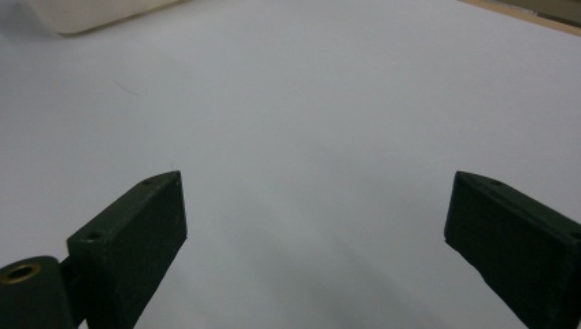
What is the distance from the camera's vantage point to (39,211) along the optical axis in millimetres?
147

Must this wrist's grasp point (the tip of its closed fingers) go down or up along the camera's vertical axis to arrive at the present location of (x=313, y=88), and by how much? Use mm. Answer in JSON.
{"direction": "up", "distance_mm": 63}

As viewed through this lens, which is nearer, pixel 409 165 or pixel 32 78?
pixel 409 165

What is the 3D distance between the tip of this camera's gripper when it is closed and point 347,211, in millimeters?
47

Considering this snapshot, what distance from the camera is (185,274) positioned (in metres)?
0.13

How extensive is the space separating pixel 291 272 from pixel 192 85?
0.517 feet

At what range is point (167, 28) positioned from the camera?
28.4 centimetres

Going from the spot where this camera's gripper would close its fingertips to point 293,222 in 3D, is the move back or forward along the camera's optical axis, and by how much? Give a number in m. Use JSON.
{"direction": "forward", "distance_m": 0.034}

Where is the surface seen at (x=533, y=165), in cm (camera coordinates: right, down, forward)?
(14.5, 0.1, 17.6)

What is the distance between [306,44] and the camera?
0.27 meters

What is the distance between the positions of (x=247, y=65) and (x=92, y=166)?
0.14 meters

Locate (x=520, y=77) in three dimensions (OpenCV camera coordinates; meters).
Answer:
(0.187, -0.070, 0.240)

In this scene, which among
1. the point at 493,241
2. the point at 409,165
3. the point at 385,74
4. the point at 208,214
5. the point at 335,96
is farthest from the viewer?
the point at 385,74

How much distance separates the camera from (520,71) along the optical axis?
0.809 ft

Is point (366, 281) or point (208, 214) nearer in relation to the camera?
point (366, 281)

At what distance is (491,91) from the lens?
22.6 cm

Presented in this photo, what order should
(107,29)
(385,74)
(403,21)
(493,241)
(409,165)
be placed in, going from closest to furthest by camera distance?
(493,241) < (409,165) < (385,74) < (107,29) < (403,21)

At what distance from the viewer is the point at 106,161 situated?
170mm

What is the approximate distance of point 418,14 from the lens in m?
0.32

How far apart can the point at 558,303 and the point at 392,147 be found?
0.420 feet

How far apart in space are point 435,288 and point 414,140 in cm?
9.3

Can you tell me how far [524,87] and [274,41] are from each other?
0.680ft

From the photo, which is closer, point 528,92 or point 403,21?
point 528,92

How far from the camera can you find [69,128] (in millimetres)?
188

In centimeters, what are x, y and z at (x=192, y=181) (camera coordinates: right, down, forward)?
(-5.3, 1.0, 16.2)

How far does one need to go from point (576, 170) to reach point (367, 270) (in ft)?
0.48

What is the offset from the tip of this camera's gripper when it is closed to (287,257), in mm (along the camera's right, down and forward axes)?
(-10, 35, 22)
